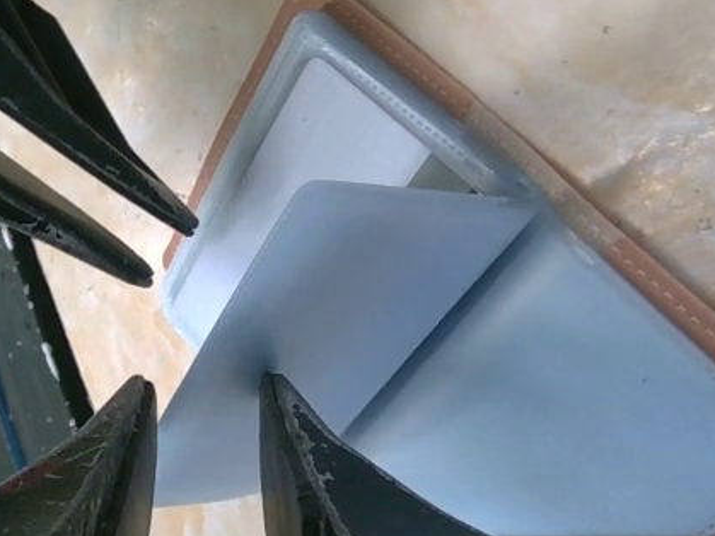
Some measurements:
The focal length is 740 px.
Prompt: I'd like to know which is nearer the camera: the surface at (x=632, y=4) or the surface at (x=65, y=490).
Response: The surface at (x=65, y=490), I think.

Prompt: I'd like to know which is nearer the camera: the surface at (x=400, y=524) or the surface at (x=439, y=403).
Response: The surface at (x=400, y=524), I think.

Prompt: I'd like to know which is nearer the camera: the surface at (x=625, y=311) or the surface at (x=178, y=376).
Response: The surface at (x=625, y=311), I think.

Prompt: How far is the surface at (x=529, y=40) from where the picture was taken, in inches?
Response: Somewhere near 6.3 inches.

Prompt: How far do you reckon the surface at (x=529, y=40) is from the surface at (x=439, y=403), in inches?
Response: Roughly 3.1 inches in a straight line.

